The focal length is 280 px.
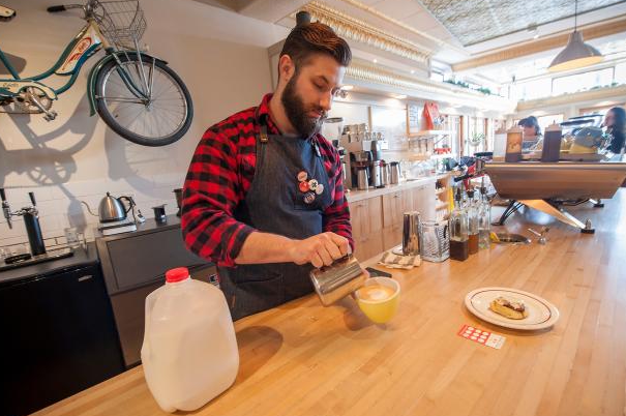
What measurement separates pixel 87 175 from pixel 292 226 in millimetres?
2100

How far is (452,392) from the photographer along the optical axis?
2.00 ft

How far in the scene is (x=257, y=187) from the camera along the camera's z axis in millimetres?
1084

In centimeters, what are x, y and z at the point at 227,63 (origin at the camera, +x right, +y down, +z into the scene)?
(-90, -152, 291)

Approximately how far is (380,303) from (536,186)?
4.97ft

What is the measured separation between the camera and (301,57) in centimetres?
104

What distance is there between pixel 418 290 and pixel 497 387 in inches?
17.9

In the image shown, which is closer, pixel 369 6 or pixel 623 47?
pixel 369 6

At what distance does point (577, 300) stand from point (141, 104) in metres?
3.10

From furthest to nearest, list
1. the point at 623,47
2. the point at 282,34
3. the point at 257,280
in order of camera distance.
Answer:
the point at 623,47 → the point at 282,34 → the point at 257,280

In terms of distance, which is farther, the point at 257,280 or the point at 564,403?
the point at 257,280

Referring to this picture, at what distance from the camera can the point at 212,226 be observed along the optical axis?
33.8 inches

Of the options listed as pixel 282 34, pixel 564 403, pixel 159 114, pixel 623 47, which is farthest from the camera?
pixel 623 47

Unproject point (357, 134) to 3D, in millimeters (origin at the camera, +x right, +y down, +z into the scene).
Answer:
(602, -995, 3702)

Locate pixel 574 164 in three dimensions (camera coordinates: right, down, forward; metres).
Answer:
(1.47, -0.25, 1.52)

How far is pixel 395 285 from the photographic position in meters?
0.87

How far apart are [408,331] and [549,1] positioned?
5200 mm

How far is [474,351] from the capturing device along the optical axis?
73 cm

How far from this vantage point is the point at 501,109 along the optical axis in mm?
9172

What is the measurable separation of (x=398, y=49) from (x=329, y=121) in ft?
7.39

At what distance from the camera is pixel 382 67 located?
12.6ft

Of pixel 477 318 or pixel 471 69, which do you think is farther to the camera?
pixel 471 69

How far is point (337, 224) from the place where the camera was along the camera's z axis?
130 centimetres
